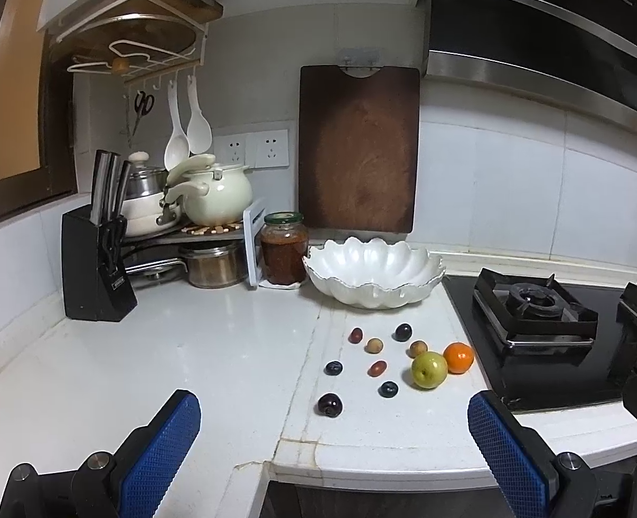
Verify: the white scalloped bowl at (x=374, y=273) has smaller depth from the camera than the orange at (x=458, y=357).
No.

The white table at (x=211, y=342) and the dark cherry at (x=329, y=405): which one is nearer to the camera? Reply in plain English.
Of the white table at (x=211, y=342) and the dark cherry at (x=329, y=405), the lower depth value goes to the dark cherry.

Tell me the distance from the camera to the green apple at (x=429, y=369). Answer in inches. Reply in plain English.
Measured from the camera, the green apple at (x=429, y=369) is 14.4in away.

Taking 40in as the threshold, is the spot at pixel (x=73, y=356) beyond it from the camera?
No.

Where along the depth axis is the spot at pixel (x=59, y=234), counting from the camera (inches)? Reply in plain English.
The spot at pixel (x=59, y=234) has a depth from the camera of 22.4in.

Need depth of the spot at pixel (x=524, y=360) from the camera. Answer in inches. Reply in plain English.
The depth at the spot at pixel (x=524, y=360) is 16.0in.

Which sits further from the lens, the spot at pixel (x=490, y=175) or the spot at pixel (x=287, y=409)? Reply in plain English.
Comparing the spot at pixel (x=490, y=175) and the spot at pixel (x=287, y=409), the more distant object is the spot at pixel (x=490, y=175).

distance from camera to the spot at pixel (x=244, y=46) (inches)? Reply in plain English.
In this image, the depth of the spot at pixel (x=244, y=46) is roughly 26.4in.

